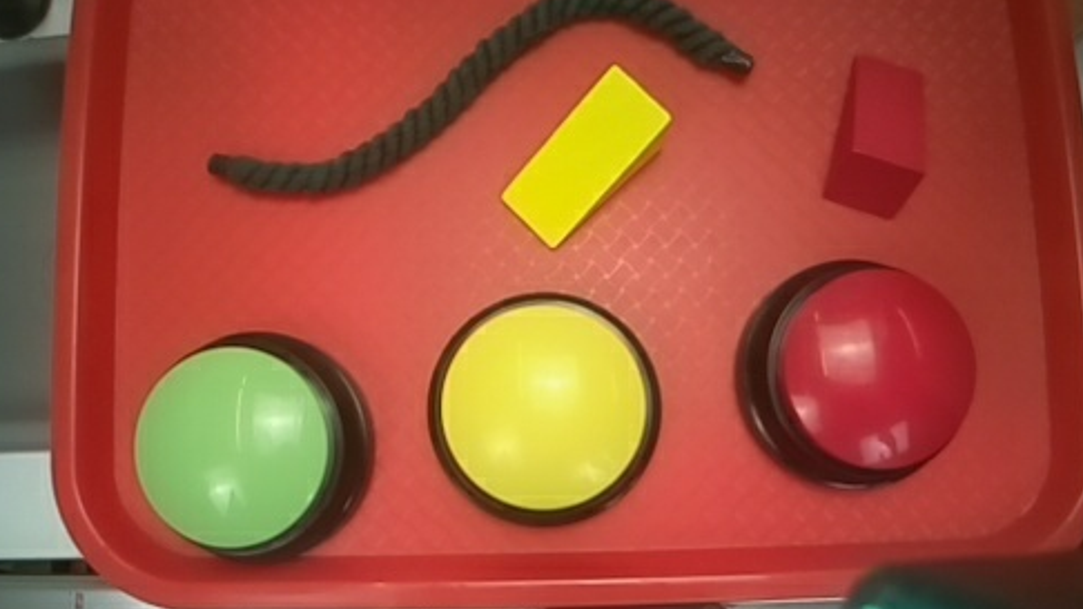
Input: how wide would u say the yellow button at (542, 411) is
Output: About 7.7 cm.
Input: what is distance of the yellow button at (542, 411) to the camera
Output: Its depth is about 25.2 cm.
